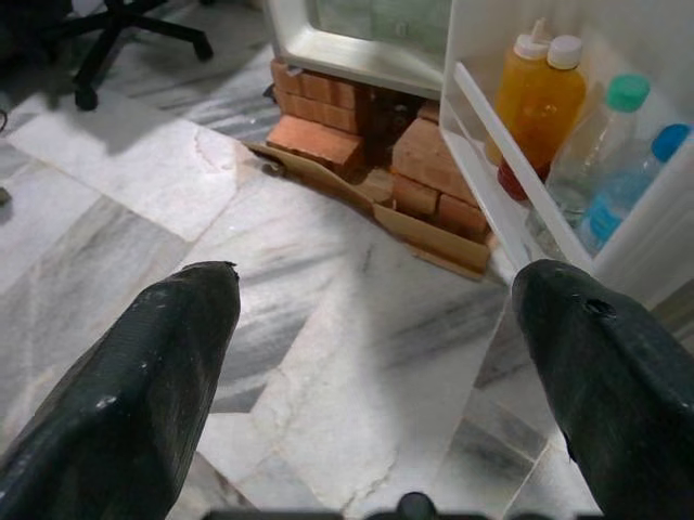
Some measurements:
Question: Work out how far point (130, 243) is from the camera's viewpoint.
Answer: Relative to the camera, point (130, 243) sits at a depth of 947 mm.

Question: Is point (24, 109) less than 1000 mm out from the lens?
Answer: No

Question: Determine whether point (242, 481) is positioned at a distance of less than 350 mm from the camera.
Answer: No

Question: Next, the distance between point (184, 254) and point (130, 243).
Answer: The estimated distance from point (130, 243) to point (184, 254) is 134 mm.

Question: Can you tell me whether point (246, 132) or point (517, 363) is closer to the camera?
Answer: From the camera's viewpoint, the closer of point (246, 132) and point (517, 363) is point (517, 363).

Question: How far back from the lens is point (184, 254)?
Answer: Point (184, 254) has a depth from the camera of 916 mm.

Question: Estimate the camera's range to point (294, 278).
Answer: The distance from the camera to point (294, 278) is 859 mm.

